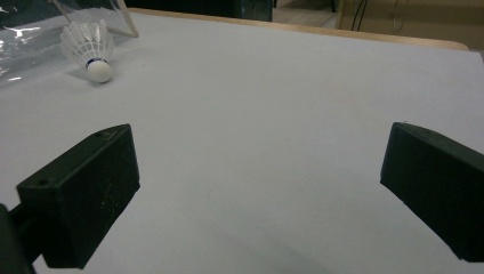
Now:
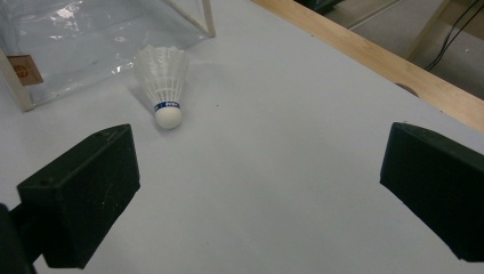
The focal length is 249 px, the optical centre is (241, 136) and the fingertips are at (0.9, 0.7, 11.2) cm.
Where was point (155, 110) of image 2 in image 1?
[86, 67]
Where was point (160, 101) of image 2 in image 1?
[89, 59]
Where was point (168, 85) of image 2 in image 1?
[94, 47]
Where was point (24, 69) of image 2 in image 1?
out of view
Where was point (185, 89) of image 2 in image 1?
[114, 62]
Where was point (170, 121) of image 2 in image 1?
[100, 72]
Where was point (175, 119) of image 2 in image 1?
[104, 70]
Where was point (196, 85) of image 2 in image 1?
[125, 60]
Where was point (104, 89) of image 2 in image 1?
[41, 77]
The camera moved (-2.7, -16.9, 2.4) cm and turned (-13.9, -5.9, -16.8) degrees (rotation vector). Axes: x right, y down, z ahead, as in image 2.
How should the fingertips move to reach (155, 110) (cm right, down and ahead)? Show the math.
Match in image 1: (86, 67)
Lens distortion: small
With the camera's turn undone = (86, 67) rotated by (13.9, 5.9, 16.8) degrees = (140, -41)
Disparity in y = -41 - 110 = -151 px
Pixels from centre = -41 - 136 = -177 px
Depth = (focal length * move down - pixels from centre * move ahead) / disparity = (249 * (-16.9) - (-177) * 2.4) / (-151) = (-4208.1 - (-424.8)) / (-151) = -3783.3 / (-151) = 25.1 cm
Right of the camera = (x - centre x) * depth / focal length = (155 - 241) * 25.1 / 249 = -8.7 cm
Down from the camera = (y - centre y) * depth / focal length = (110 - 136) * 25.1 / 249 = -2.6 cm
From the fingertips = (right, down, depth) - fingertips = (-8.7, -2.6, 25.1) - (0.9, 0.7, 11.2) = (-9.6, -3.3, 13.9) cm
Would the fingertips close on that exact spot? no
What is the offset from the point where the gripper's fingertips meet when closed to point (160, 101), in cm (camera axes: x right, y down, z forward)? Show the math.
Match in image 1: (89, 59)
Lens distortion: small
With the camera's turn undone = (89, 59) rotated by (13.9, 5.9, 16.8) degrees = (144, -49)
Disparity in y = -49 - 101 = -150 px
Pixels from centre = -49 - 136 = -185 px
Depth = (focal length * move down - pixels from centre * move ahead) / disparity = (249 * (-16.9) - (-185) * 2.4) / (-150) = (-4208.1 - (-444)) / (-150) = -3764.1 / (-150) = 25.1 cm
Right of the camera = (x - centre x) * depth / focal length = (160 - 241) * 25.1 / 249 = -8.2 cm
Down from the camera = (y - centre y) * depth / focal length = (101 - 136) * 25.1 / 249 = -3.5 cm
From the fingertips = (right, down, depth) - fingertips = (-8.2, -3.5, 25.1) - (0.9, 0.7, 11.2) = (-9.1, -4.2, 13.9) cm
Would the fingertips close on that exact spot? no
